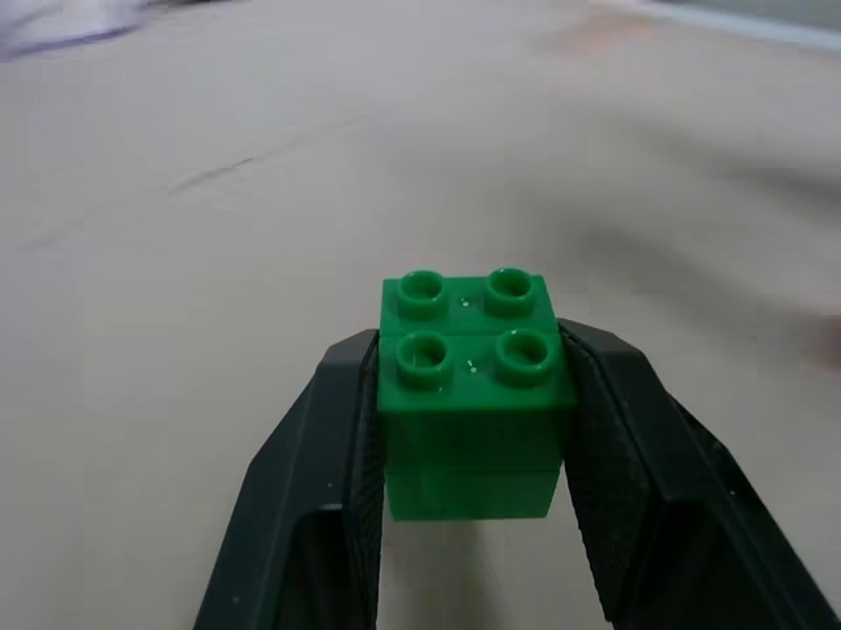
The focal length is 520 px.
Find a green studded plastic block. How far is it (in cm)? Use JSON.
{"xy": [472, 390], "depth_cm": 7.9}
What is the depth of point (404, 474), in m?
0.09
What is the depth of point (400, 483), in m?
0.09
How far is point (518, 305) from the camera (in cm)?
9.0
